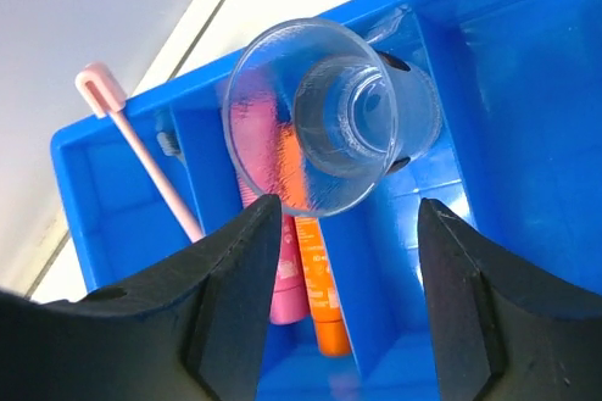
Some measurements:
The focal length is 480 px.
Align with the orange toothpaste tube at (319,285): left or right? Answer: left
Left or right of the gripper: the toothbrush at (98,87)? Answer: left
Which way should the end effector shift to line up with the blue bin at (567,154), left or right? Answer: right
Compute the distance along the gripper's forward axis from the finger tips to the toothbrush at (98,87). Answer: 4.5 inches
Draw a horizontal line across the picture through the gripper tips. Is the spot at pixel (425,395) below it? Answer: yes
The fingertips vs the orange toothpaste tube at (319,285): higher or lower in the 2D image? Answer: higher
